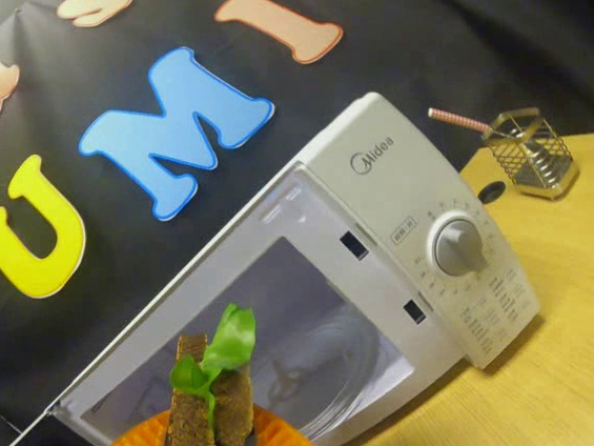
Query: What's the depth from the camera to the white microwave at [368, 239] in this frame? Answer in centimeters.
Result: Approximately 22.5 centimeters
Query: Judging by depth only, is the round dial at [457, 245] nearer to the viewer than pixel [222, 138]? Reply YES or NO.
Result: YES
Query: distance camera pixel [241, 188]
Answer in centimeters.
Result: Approximately 65.2 centimeters
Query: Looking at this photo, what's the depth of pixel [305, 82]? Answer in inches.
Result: Approximately 25.5 inches
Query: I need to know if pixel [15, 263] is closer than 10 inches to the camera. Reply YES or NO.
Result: NO
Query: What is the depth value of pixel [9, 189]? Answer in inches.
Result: Approximately 24.4 inches
